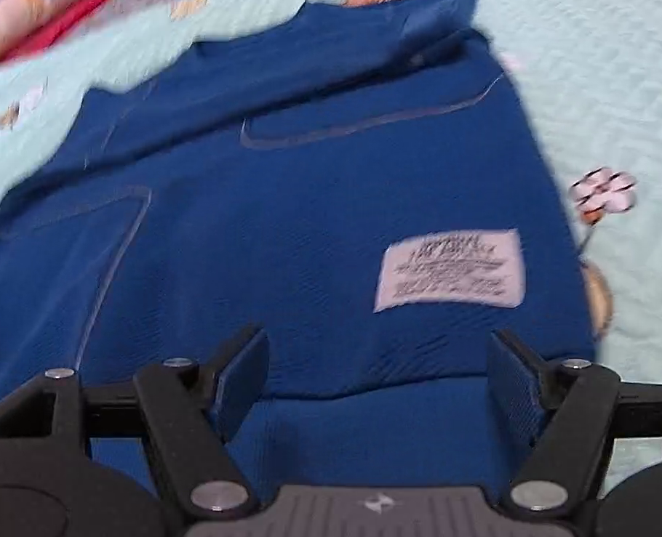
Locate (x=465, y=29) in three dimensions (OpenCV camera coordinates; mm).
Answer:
(96, -172, 356)

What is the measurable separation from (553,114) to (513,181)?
7.8 centimetres

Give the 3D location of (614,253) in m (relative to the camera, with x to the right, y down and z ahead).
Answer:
(0.115, -0.004, 0.200)

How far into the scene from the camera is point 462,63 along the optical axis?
1.154 ft

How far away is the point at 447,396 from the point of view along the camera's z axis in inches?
6.80

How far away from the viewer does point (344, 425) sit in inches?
6.98

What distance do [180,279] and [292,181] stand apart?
88 millimetres

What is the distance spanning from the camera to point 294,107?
382 millimetres

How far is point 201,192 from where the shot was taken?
0.323m

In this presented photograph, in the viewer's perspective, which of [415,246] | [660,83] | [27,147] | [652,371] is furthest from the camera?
[27,147]

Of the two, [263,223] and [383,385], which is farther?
[263,223]

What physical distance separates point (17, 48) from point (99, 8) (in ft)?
1.132

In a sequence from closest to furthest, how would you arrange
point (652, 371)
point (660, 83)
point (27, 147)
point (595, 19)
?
1. point (652, 371)
2. point (660, 83)
3. point (595, 19)
4. point (27, 147)

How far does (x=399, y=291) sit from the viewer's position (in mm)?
216

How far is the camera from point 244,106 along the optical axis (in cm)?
39.6

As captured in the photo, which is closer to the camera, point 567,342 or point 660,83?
point 567,342

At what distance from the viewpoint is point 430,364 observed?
185mm

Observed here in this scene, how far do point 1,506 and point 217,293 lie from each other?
7.58 inches

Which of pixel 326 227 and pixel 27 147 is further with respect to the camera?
pixel 27 147

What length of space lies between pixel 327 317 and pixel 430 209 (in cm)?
7.4

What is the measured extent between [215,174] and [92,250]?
0.304 ft

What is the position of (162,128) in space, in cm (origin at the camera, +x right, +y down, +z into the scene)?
(-13.9, -11.0, 41.8)

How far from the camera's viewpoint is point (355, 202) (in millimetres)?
272
